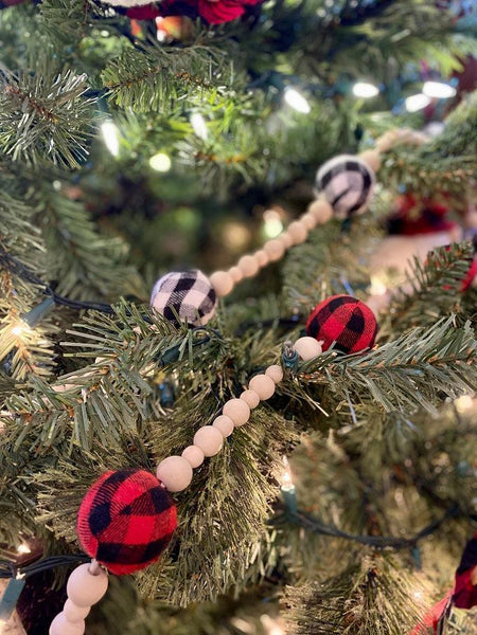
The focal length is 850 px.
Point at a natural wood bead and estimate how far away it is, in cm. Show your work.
Pixel: (174, 473)
Opposite edges: (166, 458), (183, 489)
Size in the image = √((183 - 166)² + (489 - 458)²) = 35 px
True size ≈ 1.8 cm
Distance from the camera = focal length · true size / size in the image = 850 · 1.8 / 35 = 43.7 cm
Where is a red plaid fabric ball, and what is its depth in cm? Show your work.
Pixel: (126, 520)
Opposite edges: (109, 569), (142, 470)
Size in the image = √((142 - 109)² + (569 - 470)²) = 104 px
True size ≈ 5.0 cm
Distance from the camera = focal length · true size / size in the image = 850 · 5.0 / 104 = 40.9 cm
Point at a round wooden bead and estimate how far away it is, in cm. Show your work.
Pixel: (86, 585)
Opposite edges: (72, 601), (102, 569)
Size in the image = √((102 - 72)² + (601 - 569)²) = 44 px
True size ≈ 2.1 cm
Distance from the camera = focal length · true size / size in the image = 850 · 2.1 / 44 = 40.6 cm
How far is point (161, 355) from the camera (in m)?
0.451
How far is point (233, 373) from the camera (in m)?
0.495
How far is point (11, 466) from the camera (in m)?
0.458
